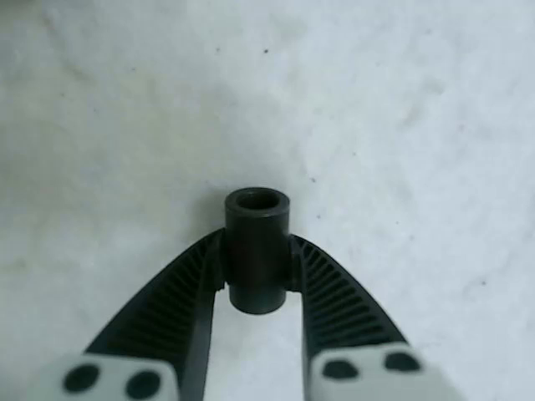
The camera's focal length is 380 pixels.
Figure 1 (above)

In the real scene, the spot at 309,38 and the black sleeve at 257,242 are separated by 6.1 cm, point to point.
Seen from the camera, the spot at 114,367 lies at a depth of 7.5 cm.
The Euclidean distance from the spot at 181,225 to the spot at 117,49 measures 5.6 cm.
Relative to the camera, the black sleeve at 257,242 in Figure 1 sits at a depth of 11.0 cm.
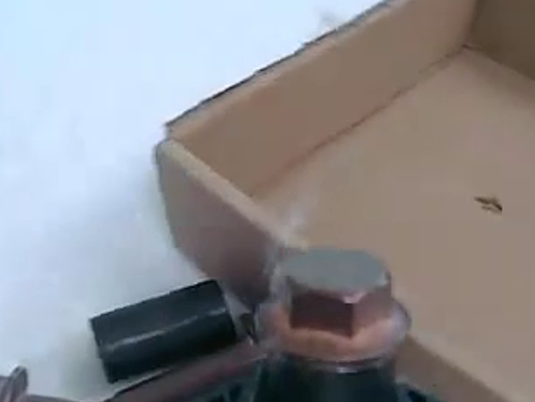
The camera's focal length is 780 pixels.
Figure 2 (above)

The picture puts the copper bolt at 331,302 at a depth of 10.3 cm.
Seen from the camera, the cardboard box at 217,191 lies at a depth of 19.8 cm.
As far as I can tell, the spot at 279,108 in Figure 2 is 23.6 cm from the camera.
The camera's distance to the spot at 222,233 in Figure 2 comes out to 20.7 cm.
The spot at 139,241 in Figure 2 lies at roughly 23.9 cm from the camera.
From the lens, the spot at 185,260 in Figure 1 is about 11.0 cm away.
